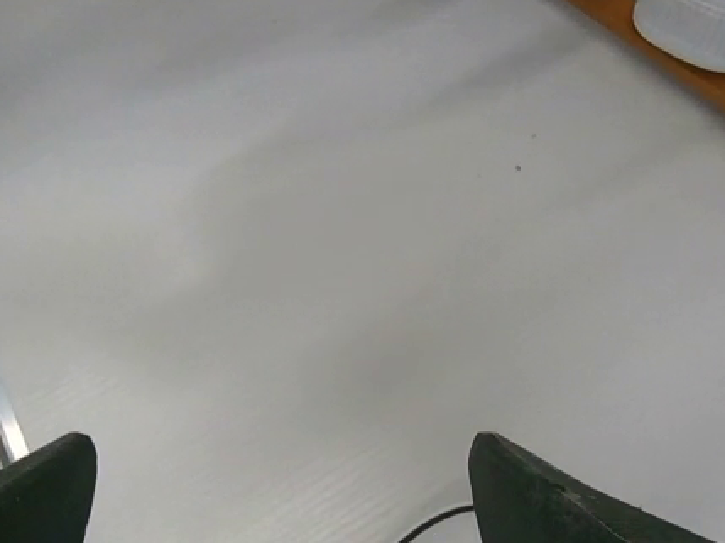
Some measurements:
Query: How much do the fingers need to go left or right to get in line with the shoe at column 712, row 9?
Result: 21.0 centimetres to the right.
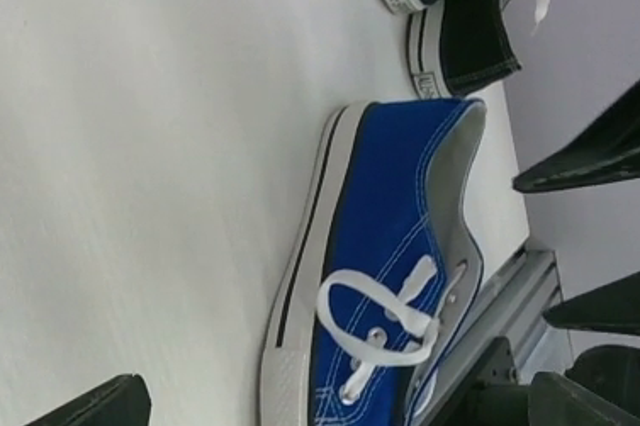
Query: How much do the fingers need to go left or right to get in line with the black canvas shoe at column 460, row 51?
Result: 8.5 centimetres to the right.
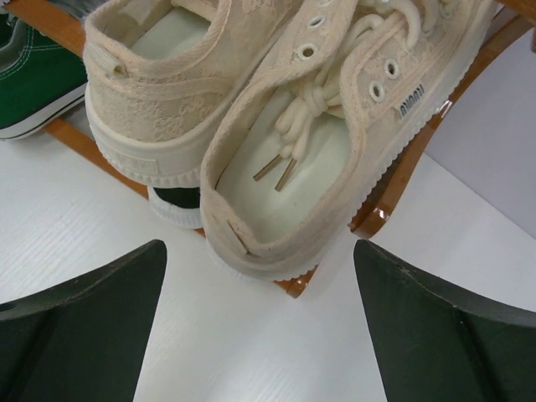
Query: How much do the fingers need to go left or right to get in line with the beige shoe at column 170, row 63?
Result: 3.8 centimetres to the left.
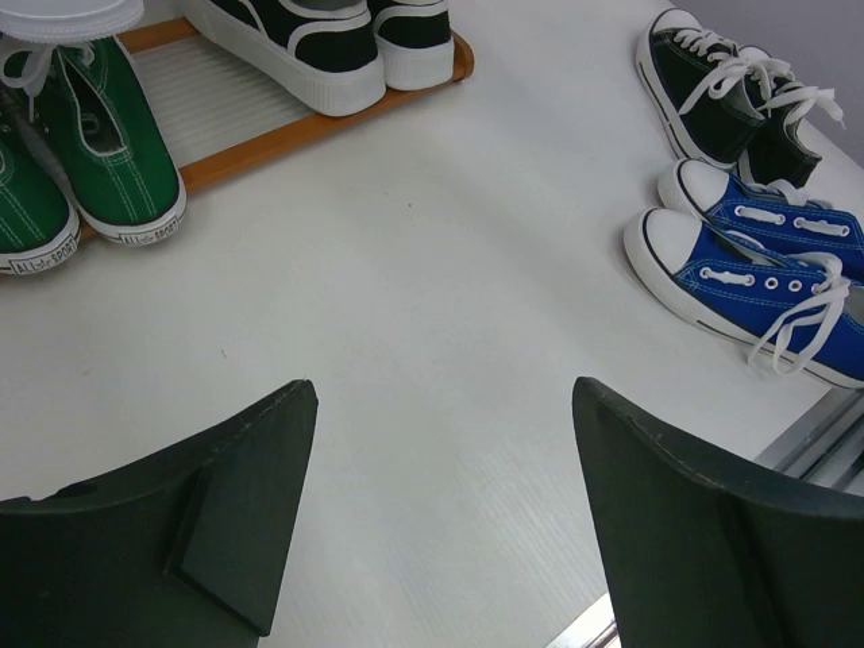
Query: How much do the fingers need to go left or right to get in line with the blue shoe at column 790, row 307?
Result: 28.7 centimetres to the right.
